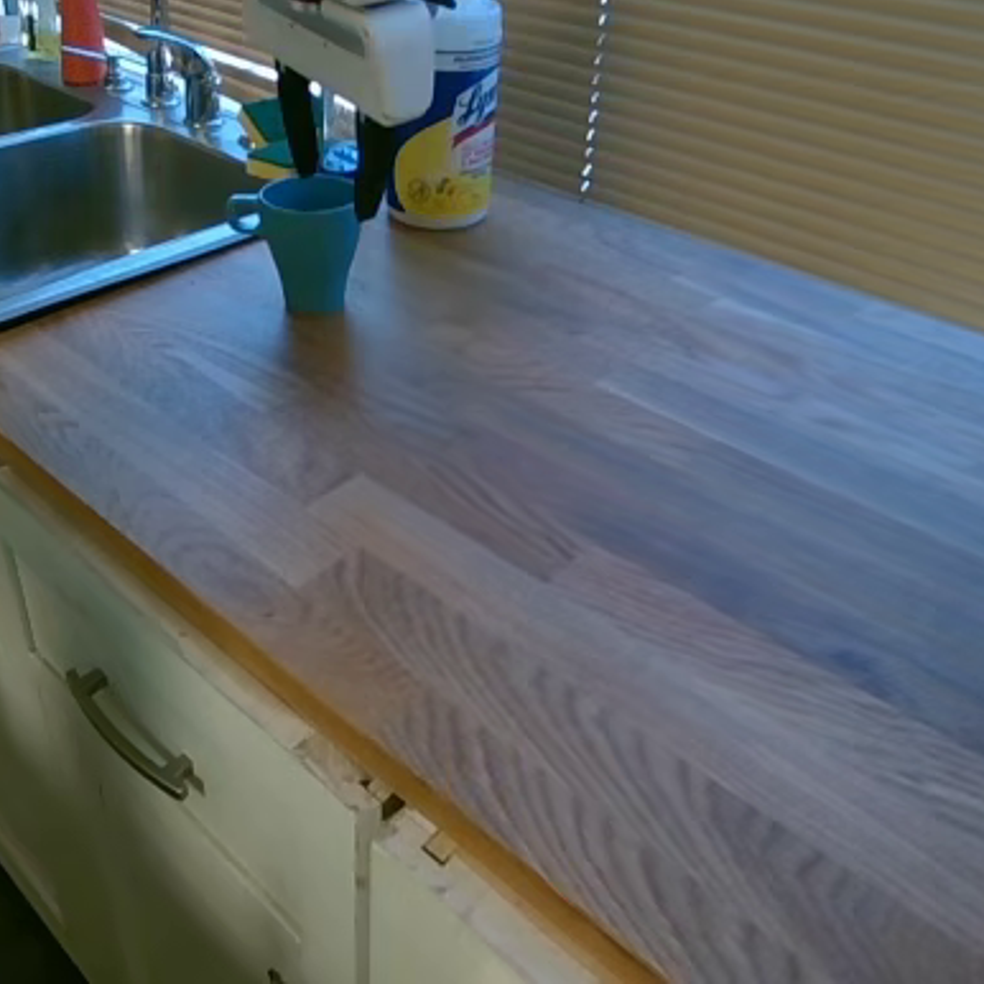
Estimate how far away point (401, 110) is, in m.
0.648
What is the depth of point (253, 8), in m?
0.759
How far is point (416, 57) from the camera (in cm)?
63.6
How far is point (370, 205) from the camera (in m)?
0.742
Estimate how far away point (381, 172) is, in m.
0.725
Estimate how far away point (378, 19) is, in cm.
61.9
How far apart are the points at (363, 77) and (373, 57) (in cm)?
2.2
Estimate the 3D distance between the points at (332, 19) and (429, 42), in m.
0.077
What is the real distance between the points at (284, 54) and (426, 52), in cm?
14.7
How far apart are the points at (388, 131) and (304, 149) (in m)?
0.113
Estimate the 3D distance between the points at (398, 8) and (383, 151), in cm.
11.1
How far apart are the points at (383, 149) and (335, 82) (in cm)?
5.6
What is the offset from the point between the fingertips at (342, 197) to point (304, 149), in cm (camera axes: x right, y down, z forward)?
-3.0, -3.9, 0.6
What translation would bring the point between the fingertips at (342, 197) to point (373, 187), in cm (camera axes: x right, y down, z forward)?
2.3, 0.3, -5.7
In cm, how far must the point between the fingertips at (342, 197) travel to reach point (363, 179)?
6.4
